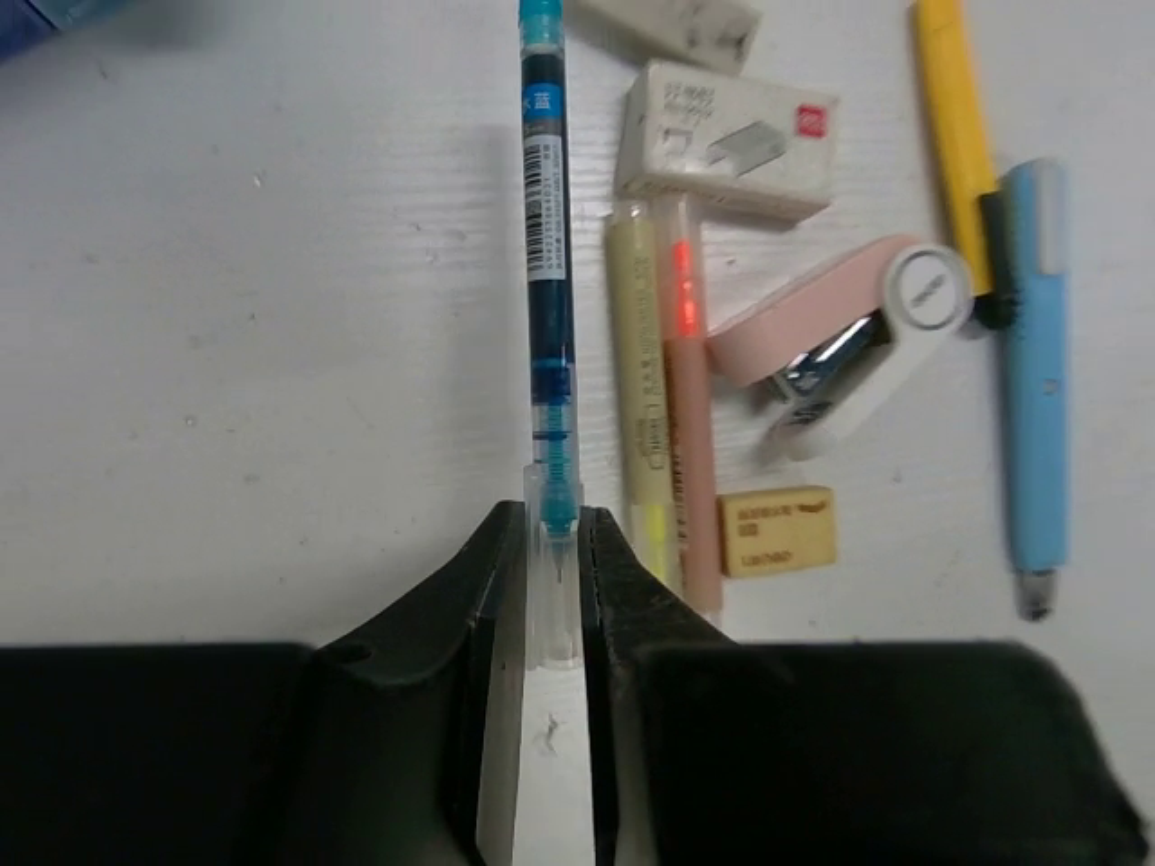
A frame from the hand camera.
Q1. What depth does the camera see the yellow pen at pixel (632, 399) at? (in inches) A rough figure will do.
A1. About 7 in from the camera.

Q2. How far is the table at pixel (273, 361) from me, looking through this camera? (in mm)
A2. Approximately 176 mm.

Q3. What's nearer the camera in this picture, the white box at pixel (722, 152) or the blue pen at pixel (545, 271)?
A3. It's the blue pen.

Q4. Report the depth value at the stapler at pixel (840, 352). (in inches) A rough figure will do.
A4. Somewhere near 7 in.

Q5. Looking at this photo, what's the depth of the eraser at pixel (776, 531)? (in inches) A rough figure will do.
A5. That's 8 in.

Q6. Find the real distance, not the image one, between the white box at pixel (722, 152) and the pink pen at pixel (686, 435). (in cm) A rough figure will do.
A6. Best guess: 7 cm.

